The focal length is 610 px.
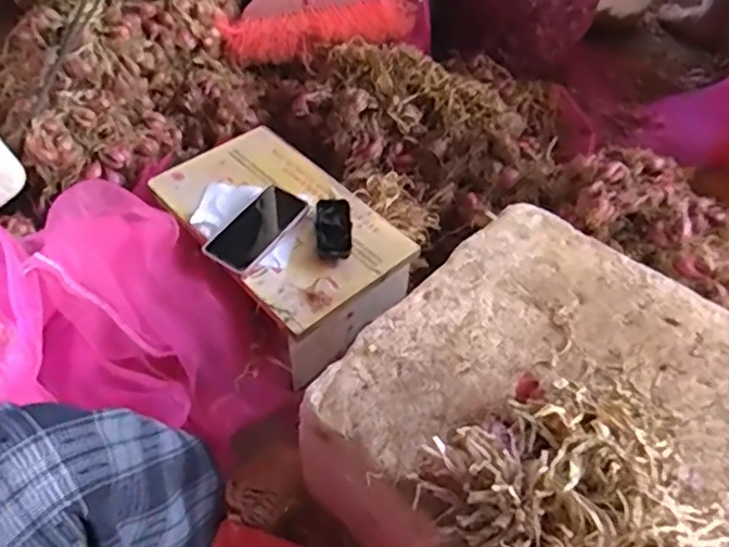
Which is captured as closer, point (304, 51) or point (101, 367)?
point (101, 367)

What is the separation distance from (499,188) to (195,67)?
61.3 centimetres

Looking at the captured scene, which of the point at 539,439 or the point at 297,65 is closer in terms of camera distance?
the point at 539,439

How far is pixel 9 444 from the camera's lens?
14.12 inches

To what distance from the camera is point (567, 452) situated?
45.1 centimetres

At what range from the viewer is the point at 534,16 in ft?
4.657

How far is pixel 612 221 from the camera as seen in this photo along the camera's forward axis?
88.4 cm

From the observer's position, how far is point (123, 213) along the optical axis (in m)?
0.851

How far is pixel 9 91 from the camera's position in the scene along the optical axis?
106.9cm

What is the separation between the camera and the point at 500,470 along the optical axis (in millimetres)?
460

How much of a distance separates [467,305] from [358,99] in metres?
0.536

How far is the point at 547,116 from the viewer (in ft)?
4.208

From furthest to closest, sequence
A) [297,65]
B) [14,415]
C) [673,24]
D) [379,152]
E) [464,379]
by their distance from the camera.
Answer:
[673,24] > [297,65] > [379,152] > [464,379] > [14,415]

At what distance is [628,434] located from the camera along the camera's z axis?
18.53 inches

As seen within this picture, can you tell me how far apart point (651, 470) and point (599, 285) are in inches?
10.47

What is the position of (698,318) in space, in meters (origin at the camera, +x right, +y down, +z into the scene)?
(0.347, 0.047, 0.652)

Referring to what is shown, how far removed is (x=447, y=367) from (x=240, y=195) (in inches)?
18.30

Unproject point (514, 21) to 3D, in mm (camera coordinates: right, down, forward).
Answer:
(346, -582, 1431)

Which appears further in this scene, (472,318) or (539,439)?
(472,318)

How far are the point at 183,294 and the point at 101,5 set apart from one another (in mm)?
545

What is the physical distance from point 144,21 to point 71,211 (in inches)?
19.60

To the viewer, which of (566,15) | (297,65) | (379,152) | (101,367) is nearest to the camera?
(101,367)

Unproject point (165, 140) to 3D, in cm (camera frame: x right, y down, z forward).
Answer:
(-35.1, -23.4, 106.9)
